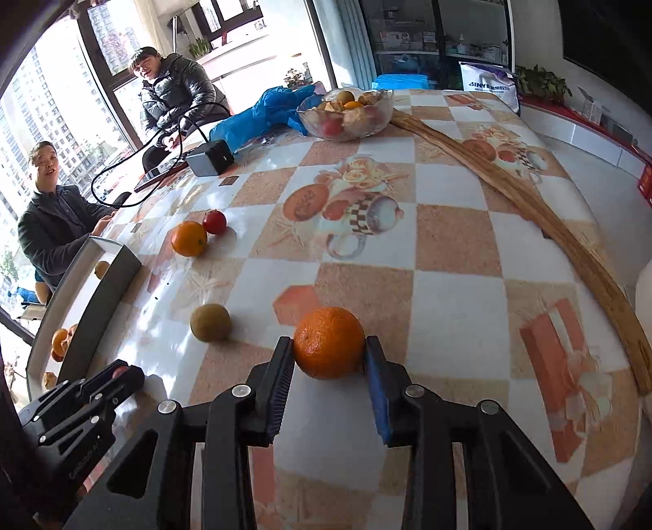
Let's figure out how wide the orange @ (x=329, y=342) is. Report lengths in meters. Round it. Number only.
0.03
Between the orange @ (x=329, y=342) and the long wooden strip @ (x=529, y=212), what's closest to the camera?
orange
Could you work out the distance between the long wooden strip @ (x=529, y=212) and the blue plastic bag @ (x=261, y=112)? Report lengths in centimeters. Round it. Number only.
37
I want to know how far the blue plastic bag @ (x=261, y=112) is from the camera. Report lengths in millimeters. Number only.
311
